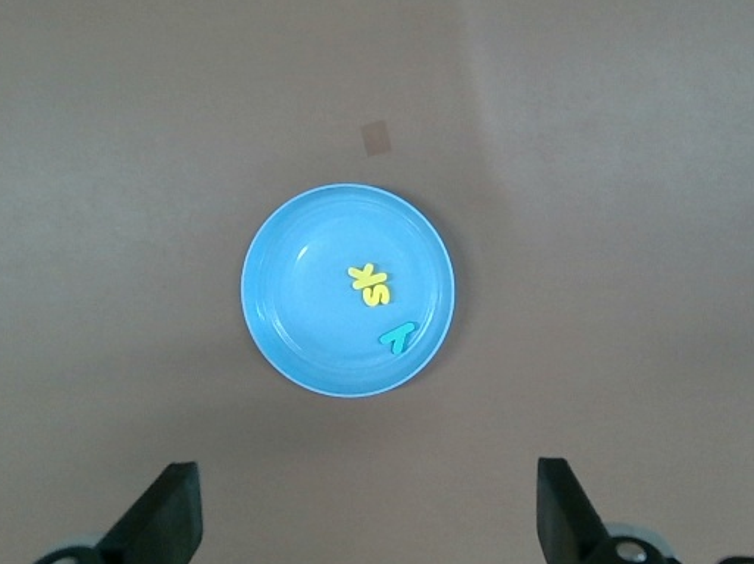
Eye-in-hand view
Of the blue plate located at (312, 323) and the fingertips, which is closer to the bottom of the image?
the fingertips
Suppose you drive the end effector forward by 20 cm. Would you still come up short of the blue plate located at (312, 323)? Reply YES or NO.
YES
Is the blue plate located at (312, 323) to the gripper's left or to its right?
left
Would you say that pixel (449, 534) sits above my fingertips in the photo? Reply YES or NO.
NO
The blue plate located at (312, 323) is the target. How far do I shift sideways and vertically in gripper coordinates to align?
left: 8.2 cm and down: 3.6 cm
